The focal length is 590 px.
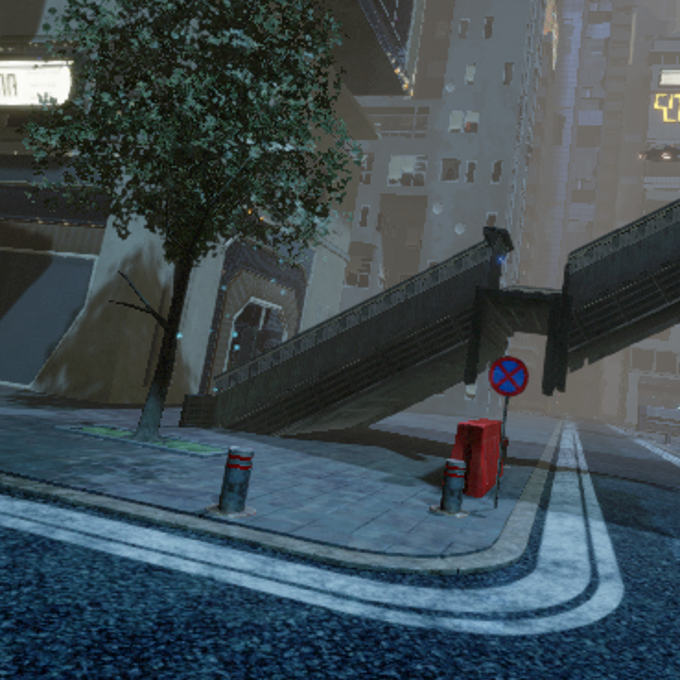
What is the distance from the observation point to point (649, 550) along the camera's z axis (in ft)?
20.3

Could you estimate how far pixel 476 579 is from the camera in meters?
4.75

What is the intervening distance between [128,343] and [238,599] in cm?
1117

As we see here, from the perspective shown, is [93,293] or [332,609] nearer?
[332,609]

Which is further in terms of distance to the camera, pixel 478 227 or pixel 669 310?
pixel 478 227

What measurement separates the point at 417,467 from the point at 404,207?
28.1 metres

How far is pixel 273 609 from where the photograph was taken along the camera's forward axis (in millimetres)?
3760

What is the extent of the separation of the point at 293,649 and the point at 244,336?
1459 centimetres

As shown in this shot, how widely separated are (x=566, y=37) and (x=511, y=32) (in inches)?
1702

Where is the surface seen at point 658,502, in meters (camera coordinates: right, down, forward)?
(5.38, 2.70, 9.59)

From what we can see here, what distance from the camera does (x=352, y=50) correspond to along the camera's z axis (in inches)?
753

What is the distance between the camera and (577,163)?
66.6m

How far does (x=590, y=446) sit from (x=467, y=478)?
46.8 ft

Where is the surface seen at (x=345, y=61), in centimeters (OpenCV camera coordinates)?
(26, -979, 1995)

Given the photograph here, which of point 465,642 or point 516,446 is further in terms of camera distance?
point 516,446

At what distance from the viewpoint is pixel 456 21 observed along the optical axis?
33233mm

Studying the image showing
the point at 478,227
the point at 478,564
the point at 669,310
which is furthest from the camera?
the point at 478,227

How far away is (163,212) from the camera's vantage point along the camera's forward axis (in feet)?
35.8

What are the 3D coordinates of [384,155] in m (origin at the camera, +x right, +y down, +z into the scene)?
(2.75, -11.03, 34.06)

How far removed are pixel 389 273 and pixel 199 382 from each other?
22.6 meters

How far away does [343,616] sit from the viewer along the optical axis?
3742mm

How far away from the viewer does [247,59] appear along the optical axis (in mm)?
8682

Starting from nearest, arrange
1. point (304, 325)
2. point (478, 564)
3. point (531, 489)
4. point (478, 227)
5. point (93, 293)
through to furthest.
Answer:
point (478, 564) < point (531, 489) < point (93, 293) < point (304, 325) < point (478, 227)
